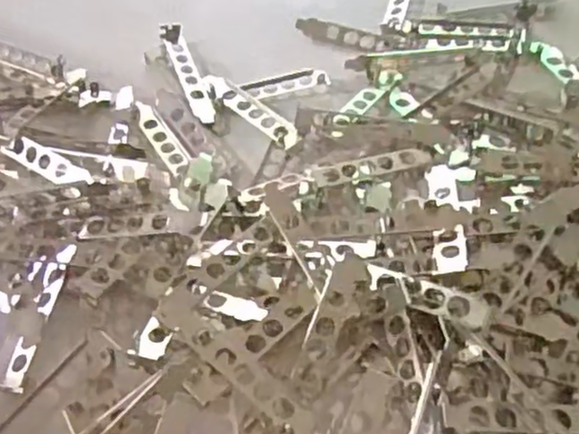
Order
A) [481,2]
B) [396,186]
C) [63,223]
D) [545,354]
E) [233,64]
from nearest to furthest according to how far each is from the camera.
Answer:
[545,354] < [63,223] < [396,186] < [233,64] < [481,2]

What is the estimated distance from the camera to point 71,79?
0.568 metres

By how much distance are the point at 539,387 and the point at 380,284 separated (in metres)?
0.113

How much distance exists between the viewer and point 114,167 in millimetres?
475

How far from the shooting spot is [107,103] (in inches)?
22.37

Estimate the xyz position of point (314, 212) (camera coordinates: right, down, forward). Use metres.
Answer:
(0.019, -0.002, 0.500)

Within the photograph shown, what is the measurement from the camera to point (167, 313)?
40.0cm

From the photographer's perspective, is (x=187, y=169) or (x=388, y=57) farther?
(x=388, y=57)

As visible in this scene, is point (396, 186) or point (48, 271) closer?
point (48, 271)

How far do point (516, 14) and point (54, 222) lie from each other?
47.6cm

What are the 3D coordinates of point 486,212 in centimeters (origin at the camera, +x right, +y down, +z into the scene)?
(13.7, -0.2, 46.9)

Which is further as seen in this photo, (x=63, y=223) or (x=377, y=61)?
(x=377, y=61)

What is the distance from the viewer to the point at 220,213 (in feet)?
1.580

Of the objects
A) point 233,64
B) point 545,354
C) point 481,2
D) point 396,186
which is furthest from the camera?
point 481,2

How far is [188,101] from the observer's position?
0.557 metres

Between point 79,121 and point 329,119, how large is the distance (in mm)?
214

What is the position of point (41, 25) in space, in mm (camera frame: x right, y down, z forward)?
(-250, -192, 650)

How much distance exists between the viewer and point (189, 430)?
0.360m

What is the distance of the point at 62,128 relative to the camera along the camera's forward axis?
550 mm

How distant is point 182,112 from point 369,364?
272 millimetres

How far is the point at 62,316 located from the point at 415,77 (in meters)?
0.369

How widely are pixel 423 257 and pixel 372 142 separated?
13.8cm

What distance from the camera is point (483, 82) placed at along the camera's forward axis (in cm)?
55.1
